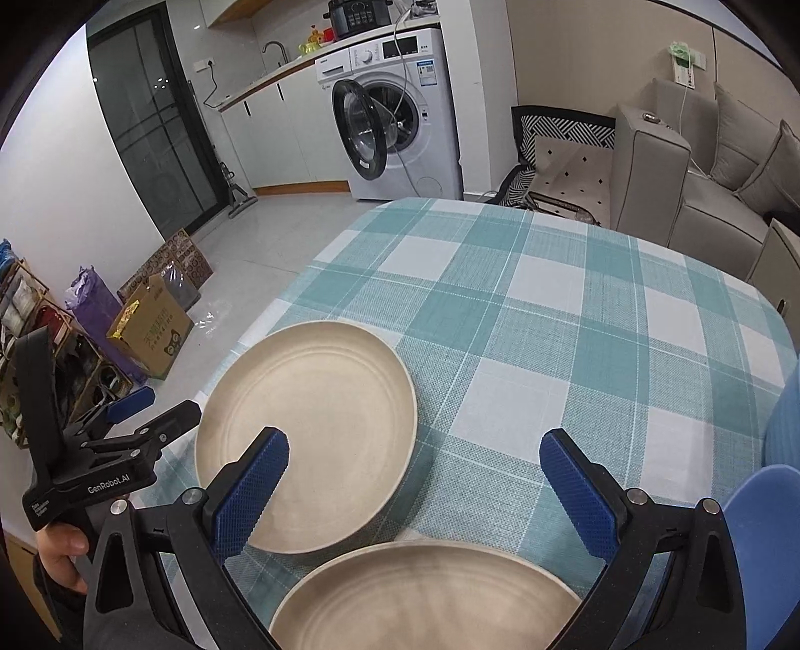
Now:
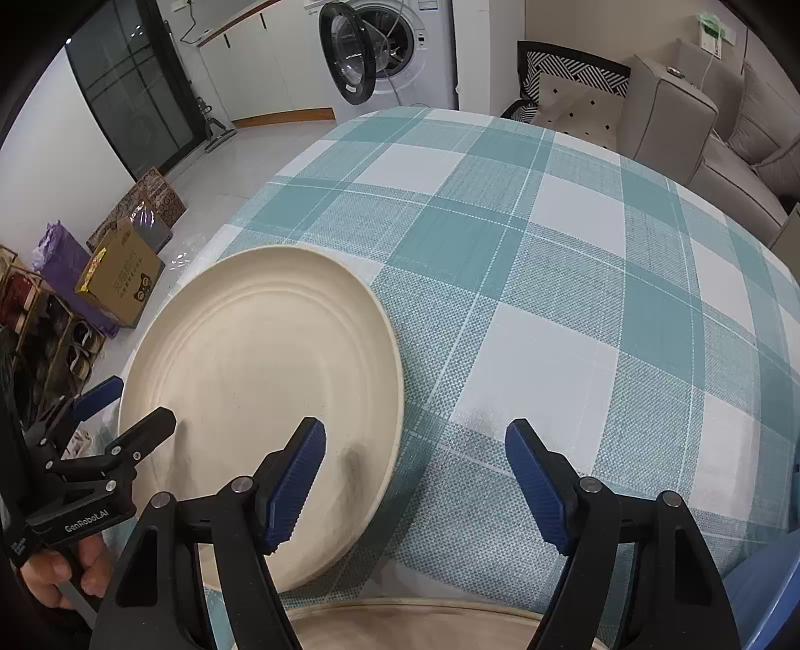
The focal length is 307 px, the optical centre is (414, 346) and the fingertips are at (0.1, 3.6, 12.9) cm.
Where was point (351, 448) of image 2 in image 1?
[382, 452]
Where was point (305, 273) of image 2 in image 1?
[348, 340]
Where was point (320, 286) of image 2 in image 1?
[359, 349]
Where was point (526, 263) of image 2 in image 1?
[502, 329]
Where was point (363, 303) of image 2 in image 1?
[390, 361]
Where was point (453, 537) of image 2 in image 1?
[452, 509]
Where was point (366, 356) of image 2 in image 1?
[393, 395]
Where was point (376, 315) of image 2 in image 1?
[399, 369]
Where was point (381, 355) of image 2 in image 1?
[403, 394]
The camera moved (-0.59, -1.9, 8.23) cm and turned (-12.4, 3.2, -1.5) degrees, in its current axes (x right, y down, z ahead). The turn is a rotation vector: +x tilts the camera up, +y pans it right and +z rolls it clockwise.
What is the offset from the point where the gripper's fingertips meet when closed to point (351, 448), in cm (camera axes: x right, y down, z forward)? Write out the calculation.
Same point in image 1: (382, 452)
Lens distortion: small
Corrected for the turn = (382, 452) rotated by (12.4, -3.2, 1.5) degrees = (365, 381)
Disparity in y = 381 - 448 = -67 px
Pixels from centre = 381 - 346 = 35 px
Depth = (focal length * move down - pixels from centre * move ahead) / disparity = (307 * (-1.9) - 35 * 8.23) / (-67) = (-583.3 - 288.05) / (-67) = -871.35 / (-67) = 13.0 cm
Right of the camera ≈ -2.8 cm
Down from the camera ≈ 4.6 cm
From the fingertips = (right, down, depth) - fingertips = (-2.8, 4.6, 13.0) - (0.1, 3.6, 12.9) = (-2.9, 1.0, 0.1) cm
Would closing now pinch that exact spot? maybe
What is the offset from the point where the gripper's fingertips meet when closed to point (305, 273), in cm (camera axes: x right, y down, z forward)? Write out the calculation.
Same point in image 1: (348, 340)
Lens distortion: too large to triangulate
Depth ≈ 17.2 cm
Right of the camera ≈ -6.5 cm
Down from the camera ≈ -4.3 cm
From the fingertips = (right, down, depth) - fingertips = (-6.5, -4.3, 17.2) - (0.1, 3.6, 12.9) = (-6.6, -7.9, 4.3) cm
Would closing now pinch that exact spot? no
